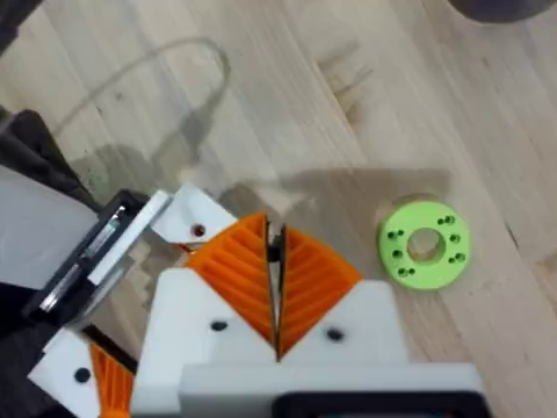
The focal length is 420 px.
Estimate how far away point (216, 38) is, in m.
0.439
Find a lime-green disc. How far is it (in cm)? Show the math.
Pixel: (425, 274)
Edge pixels: (378, 245), (469, 245)
Size in the image = 469 - 378 = 91 px
Real size ~ 8.7 cm
Depth = focal length * real size / size in the image = 420 * 8.7 / 91 = 40.2 cm
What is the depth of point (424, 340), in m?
0.443
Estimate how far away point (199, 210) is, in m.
0.278
